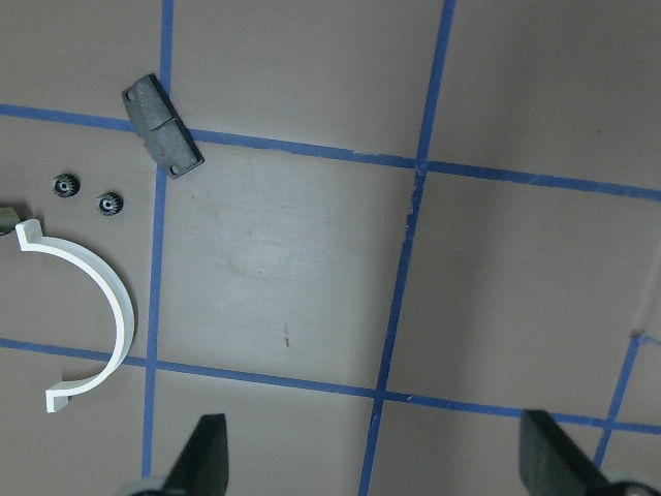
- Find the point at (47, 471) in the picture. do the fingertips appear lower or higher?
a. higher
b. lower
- a
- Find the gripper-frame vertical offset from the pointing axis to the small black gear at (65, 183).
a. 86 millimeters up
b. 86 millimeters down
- a
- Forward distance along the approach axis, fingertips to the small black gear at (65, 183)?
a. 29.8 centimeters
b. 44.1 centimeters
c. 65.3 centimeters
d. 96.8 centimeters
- a
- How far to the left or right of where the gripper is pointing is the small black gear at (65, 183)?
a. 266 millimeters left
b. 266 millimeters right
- a
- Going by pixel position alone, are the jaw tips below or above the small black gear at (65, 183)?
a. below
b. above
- a
